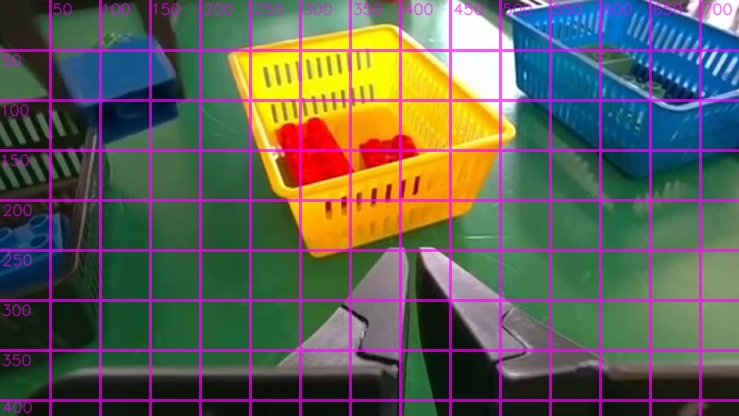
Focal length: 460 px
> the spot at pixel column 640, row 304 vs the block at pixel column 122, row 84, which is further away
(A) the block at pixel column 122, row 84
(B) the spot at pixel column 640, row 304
B
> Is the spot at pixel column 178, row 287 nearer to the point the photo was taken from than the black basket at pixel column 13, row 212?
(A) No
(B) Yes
B
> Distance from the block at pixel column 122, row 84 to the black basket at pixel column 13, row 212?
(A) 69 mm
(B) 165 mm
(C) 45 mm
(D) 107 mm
B
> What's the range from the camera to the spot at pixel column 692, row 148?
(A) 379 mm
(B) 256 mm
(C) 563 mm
B
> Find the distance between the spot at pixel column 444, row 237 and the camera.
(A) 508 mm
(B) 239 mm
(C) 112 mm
B
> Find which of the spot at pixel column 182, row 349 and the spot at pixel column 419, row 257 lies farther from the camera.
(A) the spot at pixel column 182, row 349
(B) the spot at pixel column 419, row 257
A
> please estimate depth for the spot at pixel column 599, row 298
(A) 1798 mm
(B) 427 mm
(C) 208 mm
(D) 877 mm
C
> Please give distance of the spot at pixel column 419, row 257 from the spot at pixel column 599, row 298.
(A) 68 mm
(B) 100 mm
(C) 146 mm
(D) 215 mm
C
